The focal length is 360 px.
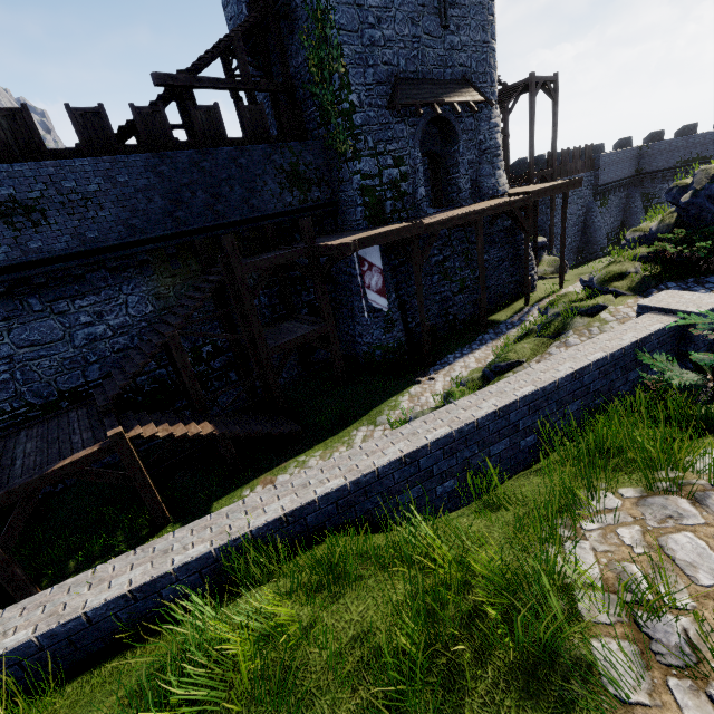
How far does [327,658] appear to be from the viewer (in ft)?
7.88

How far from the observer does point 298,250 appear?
12984 mm

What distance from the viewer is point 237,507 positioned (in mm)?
3994

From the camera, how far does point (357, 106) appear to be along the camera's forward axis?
47.4 feet

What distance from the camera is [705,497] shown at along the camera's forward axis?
3027 millimetres

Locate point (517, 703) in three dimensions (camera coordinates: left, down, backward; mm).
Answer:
(-925, 2001, -2062)

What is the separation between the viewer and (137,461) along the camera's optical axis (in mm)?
9156

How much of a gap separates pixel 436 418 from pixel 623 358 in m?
3.42

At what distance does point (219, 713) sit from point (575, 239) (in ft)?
132

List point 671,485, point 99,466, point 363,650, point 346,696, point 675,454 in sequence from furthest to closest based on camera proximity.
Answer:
point 99,466 > point 675,454 > point 671,485 > point 363,650 > point 346,696

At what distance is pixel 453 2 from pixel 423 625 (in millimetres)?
22528

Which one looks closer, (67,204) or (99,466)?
(67,204)

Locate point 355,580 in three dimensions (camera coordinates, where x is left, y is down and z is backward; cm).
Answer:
(1, 189, -302)

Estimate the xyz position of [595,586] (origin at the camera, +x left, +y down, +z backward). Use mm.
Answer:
(-1641, 1579, -2459)

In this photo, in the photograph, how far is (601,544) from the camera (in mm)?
2900

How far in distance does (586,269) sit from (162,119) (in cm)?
2736

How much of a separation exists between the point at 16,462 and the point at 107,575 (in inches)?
315

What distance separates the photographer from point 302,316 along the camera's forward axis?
16.1 meters

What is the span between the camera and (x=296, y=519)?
387 centimetres

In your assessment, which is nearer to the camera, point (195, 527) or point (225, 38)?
point (195, 527)

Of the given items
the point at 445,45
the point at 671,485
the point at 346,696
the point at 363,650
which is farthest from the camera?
the point at 445,45

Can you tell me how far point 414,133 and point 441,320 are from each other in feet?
28.9
